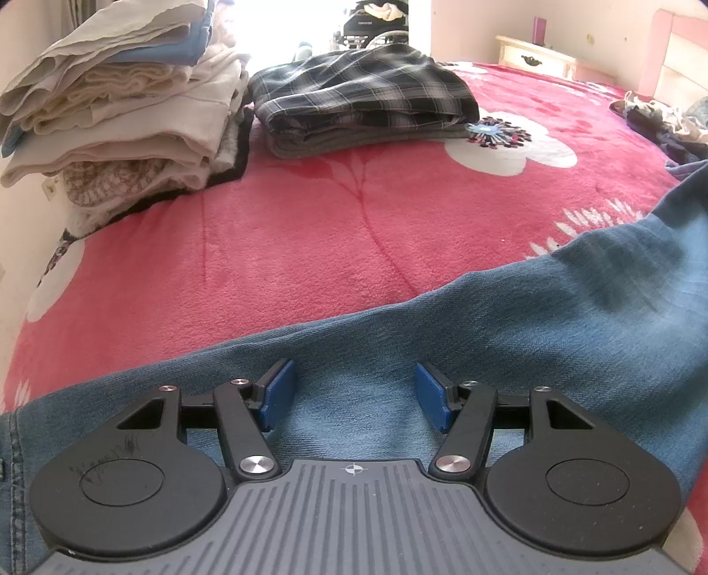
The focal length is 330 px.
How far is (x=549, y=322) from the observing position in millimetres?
156

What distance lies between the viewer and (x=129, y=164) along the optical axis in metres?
0.244

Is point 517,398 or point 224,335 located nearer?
point 517,398

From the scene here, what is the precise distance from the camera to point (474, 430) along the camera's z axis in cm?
7.4

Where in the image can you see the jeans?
(509, 327)

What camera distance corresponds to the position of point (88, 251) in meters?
0.247

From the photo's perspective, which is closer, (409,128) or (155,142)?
(155,142)

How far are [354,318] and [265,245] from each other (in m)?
0.103

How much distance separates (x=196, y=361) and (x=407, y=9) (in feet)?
7.198

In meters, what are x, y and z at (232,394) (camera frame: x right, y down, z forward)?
(-0.037, 0.031, 0.091)

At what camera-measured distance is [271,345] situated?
155 millimetres

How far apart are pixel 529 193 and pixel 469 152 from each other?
0.090m

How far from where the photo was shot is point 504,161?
30.8 cm

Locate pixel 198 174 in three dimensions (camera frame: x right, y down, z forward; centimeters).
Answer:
(-14.8, -10.9, 27.2)

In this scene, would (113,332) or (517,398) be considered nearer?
(517,398)

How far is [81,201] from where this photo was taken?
24.9cm

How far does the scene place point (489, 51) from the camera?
53.33 inches

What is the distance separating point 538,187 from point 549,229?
0.069 metres
